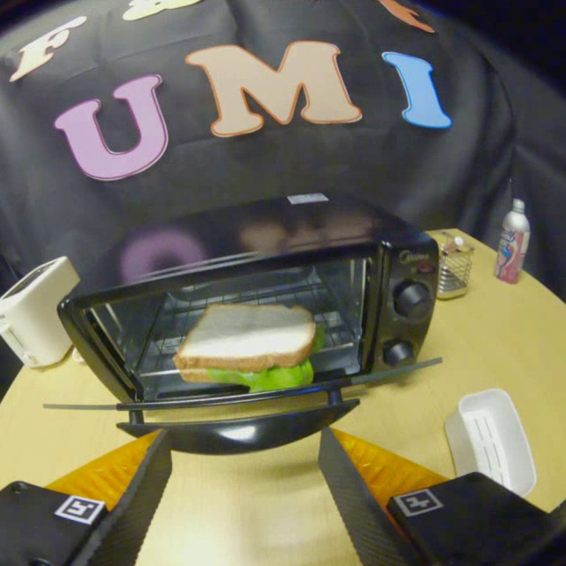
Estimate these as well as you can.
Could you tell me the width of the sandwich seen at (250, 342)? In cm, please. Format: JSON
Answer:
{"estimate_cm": 12.7}
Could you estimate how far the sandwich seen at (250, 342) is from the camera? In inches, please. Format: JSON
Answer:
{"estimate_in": 10.3}
